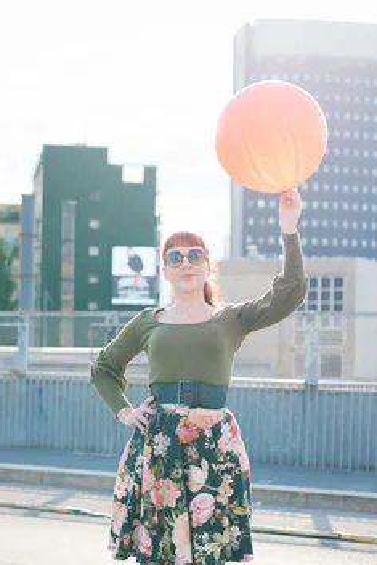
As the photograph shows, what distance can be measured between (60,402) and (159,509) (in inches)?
477

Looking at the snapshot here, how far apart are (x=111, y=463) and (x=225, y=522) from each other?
10385 millimetres

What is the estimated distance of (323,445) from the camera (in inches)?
545

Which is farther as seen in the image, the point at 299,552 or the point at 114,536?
the point at 299,552

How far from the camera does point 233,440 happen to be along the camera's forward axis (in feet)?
12.9

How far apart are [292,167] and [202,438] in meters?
1.14

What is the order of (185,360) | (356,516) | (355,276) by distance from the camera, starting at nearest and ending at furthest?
(185,360)
(356,516)
(355,276)

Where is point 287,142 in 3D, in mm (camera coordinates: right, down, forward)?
(380, -535, 4272)

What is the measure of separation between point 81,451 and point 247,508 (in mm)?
11841

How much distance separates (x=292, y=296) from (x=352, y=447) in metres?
9.99

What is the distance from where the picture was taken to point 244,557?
12.6 ft

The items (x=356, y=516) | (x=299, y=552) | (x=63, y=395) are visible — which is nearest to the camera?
(x=299, y=552)

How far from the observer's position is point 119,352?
431cm

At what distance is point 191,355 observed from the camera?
3937mm

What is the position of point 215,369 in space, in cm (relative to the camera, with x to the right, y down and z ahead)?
(10, 31, 394)

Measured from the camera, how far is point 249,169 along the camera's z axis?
14.3ft

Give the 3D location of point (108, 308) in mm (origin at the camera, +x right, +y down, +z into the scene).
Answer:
(-5638, 1864, 77897)

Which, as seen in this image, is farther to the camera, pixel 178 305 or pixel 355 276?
pixel 355 276

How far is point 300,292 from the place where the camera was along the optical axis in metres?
4.04

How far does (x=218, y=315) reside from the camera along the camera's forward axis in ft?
13.3

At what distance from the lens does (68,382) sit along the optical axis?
15736mm

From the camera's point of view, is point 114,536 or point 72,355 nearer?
point 114,536

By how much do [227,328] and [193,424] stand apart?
391 mm
